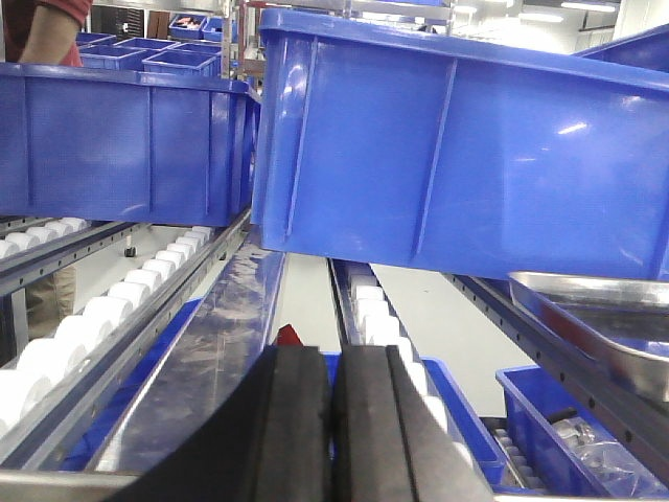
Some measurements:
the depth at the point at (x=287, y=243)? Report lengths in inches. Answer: 16.0
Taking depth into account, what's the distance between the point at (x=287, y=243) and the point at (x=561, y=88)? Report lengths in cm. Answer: 23.7
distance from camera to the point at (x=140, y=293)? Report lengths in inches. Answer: 16.1
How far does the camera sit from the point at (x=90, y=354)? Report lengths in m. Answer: 0.307
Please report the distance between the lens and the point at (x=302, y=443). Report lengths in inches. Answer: 3.0
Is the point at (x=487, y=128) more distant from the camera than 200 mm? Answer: yes
